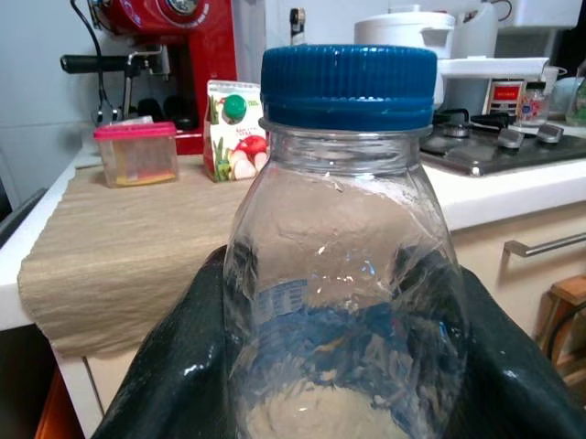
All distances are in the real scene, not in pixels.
1. Determine the distance from pixel (282, 15) to pixel (120, 264).
705 mm.
2. Determine the distance from pixel (92, 348) to pixel (81, 147).
575 mm.
3. Determine the distance from pixel (504, 269) to pixel (146, 219).
433 mm.
4. Which sits further from the lens, pixel (120, 264) or pixel (81, 147)?
Pixel (81, 147).
